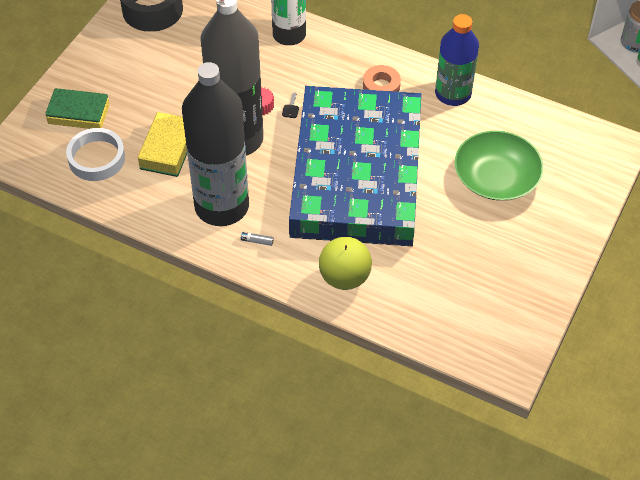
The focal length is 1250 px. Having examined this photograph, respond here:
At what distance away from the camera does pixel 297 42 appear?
7.248 ft

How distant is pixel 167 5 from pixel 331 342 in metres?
0.900

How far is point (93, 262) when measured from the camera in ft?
9.461

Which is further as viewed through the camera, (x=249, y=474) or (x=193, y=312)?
(x=193, y=312)

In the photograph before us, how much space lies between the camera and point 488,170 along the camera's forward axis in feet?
6.704

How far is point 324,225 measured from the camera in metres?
1.933

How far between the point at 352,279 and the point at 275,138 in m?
0.340

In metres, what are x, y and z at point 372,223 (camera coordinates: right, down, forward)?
(0.081, -0.025, 1.923)

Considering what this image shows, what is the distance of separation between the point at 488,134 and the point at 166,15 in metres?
0.610

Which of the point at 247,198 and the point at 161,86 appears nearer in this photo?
the point at 247,198

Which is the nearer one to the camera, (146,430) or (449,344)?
(449,344)

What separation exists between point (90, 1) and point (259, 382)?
1.262 m

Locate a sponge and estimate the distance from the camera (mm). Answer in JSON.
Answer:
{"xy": [164, 146], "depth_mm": 2034}

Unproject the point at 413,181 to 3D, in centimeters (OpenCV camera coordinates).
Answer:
(14.7, -9.2, 197.1)

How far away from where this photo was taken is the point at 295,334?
277.4 centimetres

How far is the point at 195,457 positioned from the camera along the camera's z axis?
260.1cm

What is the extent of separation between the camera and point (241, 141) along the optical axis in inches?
72.98

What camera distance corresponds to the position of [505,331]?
187.1 centimetres
